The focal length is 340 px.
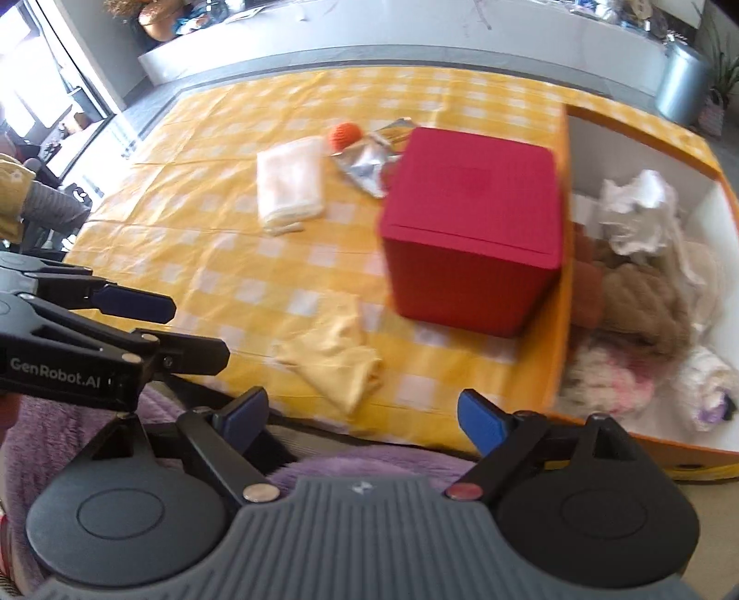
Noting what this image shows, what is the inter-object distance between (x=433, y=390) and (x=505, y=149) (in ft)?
0.656

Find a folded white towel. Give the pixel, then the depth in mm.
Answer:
(289,184), 383 mm

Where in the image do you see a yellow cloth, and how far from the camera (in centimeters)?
(334,357), 29.4 centimeters

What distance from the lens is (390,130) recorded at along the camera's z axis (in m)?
0.370

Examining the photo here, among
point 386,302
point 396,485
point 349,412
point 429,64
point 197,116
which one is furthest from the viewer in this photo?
point 429,64

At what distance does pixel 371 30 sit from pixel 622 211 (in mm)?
1710

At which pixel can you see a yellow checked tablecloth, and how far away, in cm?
(208,240), 39.0 cm

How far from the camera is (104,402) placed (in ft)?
0.279

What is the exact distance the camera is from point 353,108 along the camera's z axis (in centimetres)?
45.9

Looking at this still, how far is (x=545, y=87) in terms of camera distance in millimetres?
438

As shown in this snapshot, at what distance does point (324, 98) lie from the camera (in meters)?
0.489

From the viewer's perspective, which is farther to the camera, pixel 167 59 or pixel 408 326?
pixel 167 59

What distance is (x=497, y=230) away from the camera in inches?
7.70

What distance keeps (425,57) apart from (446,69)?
3.568 feet

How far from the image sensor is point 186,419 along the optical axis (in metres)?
0.082

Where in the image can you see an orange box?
[711, 216]

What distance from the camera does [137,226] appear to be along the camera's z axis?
0.438m

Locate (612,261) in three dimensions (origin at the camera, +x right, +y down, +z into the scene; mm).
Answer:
(217, -43, 244)

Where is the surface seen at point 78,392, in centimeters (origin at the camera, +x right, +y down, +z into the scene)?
(-8.8, 2.5, 7.8)

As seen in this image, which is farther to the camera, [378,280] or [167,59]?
[167,59]

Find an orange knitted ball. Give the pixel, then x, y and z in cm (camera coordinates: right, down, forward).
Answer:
[344, 135], at (-2.2, -20.5, 36.9)

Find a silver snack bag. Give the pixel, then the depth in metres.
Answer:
(369, 161), 0.356 metres

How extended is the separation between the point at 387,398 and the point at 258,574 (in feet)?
0.822
